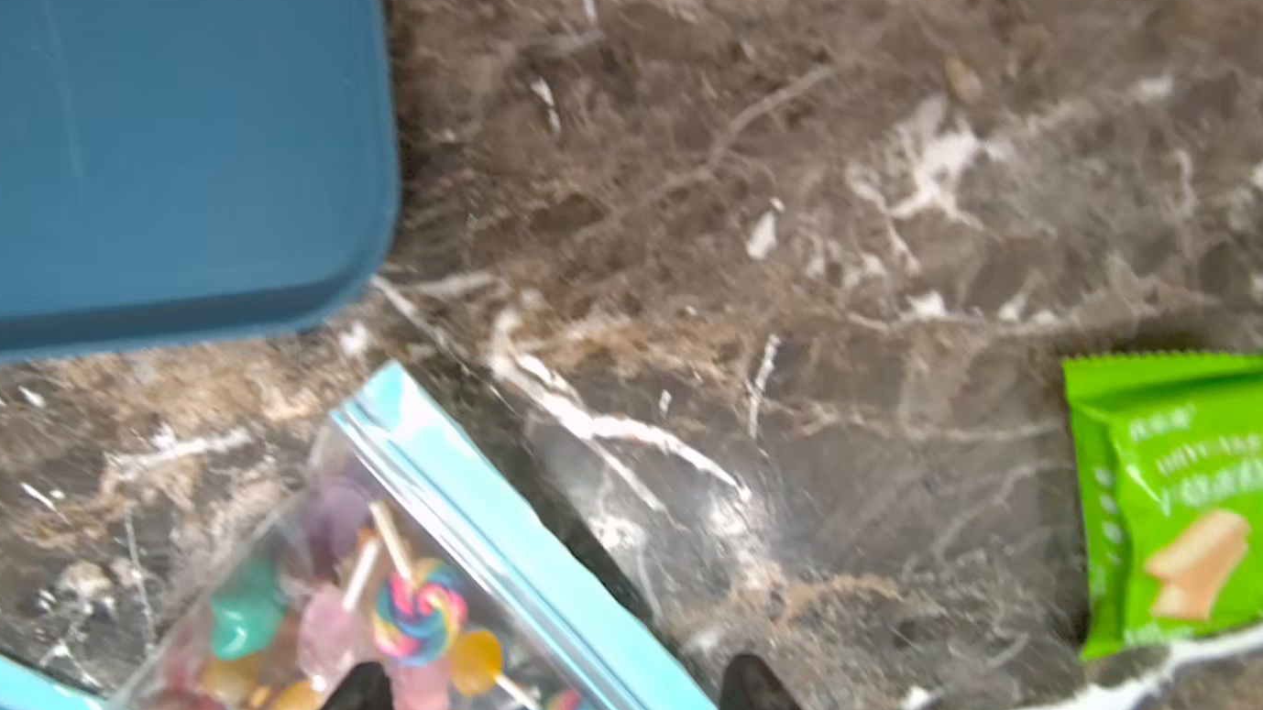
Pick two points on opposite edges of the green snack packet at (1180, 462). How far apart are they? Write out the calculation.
Real span ≈ 7.5 cm
Edge pixels: (1173, 352), (1192, 639)
Apparent span = √((1192 - 1173)² + (639 - 352)²) = 288 px
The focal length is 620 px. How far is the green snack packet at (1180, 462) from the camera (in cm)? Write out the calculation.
Depth = focal length × real span / apparent span = 620 × 7.5 / 288 = 16.1 cm
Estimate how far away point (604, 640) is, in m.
0.17
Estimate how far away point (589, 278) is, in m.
0.17
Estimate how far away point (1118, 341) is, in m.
0.17
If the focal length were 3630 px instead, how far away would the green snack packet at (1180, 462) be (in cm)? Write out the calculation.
Depth = focal length × real span / apparent span = 3630 × 7.5 / 288 = 94.5 cm
